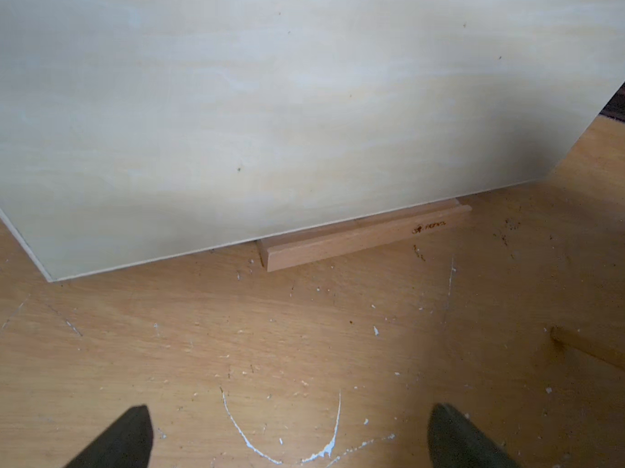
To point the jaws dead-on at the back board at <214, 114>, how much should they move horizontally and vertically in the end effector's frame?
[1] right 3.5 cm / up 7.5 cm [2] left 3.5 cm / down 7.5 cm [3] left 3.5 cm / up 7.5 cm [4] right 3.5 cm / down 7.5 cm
3
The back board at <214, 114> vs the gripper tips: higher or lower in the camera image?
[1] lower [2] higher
2
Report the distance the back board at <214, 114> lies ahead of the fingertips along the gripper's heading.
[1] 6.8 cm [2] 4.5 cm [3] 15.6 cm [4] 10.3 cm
4
